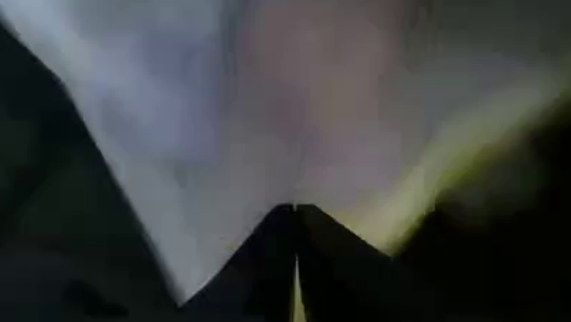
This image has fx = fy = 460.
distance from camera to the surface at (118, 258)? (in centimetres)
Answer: 16.6 centimetres
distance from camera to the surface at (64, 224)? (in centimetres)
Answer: 16.7 centimetres
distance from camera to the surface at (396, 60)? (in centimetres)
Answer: 16.6 centimetres
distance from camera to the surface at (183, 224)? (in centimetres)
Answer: 16.3 centimetres
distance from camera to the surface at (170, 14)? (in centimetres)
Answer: 18.0 centimetres
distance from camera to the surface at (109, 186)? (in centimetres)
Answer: 17.5 centimetres
